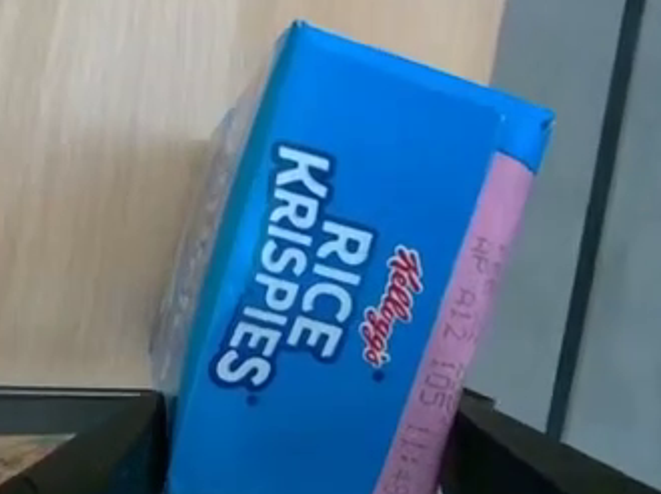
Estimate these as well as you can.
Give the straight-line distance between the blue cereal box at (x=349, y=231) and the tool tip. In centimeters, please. 4cm
